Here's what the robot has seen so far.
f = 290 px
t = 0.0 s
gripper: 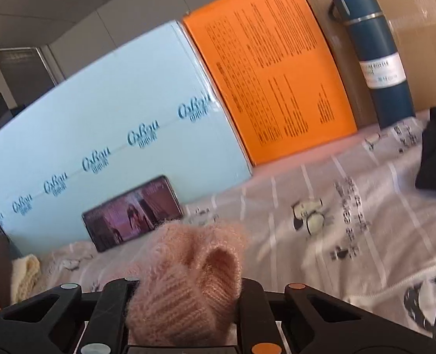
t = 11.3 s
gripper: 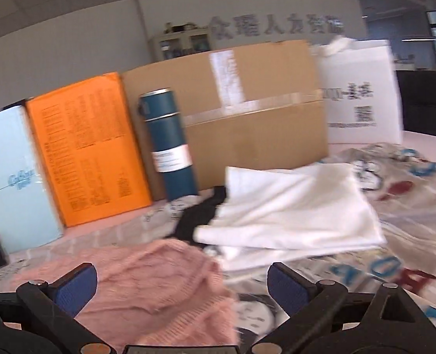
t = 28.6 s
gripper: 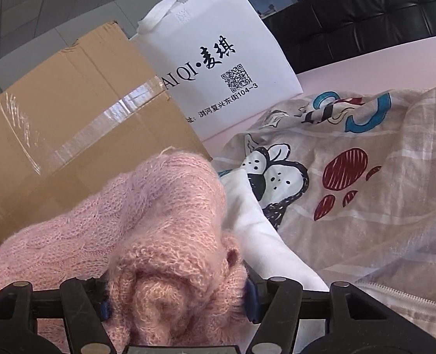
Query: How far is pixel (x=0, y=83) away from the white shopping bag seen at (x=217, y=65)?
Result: Around 396.0 cm
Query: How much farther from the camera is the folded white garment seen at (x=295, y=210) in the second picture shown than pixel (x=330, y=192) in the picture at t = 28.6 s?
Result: 14.4 cm
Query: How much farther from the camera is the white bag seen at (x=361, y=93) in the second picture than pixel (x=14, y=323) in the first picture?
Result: 59.9 cm
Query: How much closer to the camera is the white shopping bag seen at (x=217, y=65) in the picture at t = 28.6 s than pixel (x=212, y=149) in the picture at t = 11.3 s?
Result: 11.0 cm
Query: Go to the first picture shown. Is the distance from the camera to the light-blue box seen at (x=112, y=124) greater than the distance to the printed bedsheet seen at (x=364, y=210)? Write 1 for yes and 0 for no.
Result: 1
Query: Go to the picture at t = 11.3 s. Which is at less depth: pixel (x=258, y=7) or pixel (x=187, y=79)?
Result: Pixel (x=187, y=79)
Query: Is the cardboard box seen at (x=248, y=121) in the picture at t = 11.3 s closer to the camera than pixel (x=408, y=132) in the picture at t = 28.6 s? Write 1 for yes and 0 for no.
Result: 0
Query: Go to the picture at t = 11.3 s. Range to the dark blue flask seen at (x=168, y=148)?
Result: Around 51.0 cm
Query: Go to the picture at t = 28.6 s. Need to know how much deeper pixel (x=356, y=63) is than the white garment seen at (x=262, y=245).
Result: Around 34.8 cm
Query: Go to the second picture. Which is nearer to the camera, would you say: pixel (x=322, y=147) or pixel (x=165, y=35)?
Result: Pixel (x=322, y=147)
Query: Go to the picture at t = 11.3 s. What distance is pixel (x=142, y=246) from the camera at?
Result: Around 33.5 cm
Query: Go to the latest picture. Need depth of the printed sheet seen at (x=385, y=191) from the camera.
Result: Around 16.9 cm
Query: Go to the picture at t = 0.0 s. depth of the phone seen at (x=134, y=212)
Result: Around 44.7 cm
